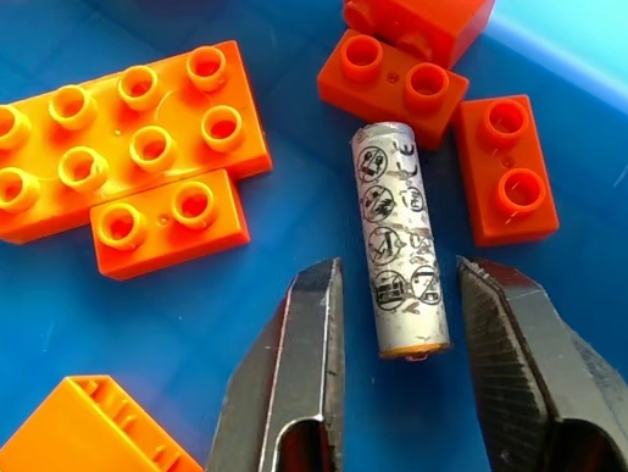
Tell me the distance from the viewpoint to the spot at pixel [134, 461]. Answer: Around 8.6 centimeters.
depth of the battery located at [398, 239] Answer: Around 9.9 centimeters.
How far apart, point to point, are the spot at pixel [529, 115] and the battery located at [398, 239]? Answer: Around 4.2 centimeters.
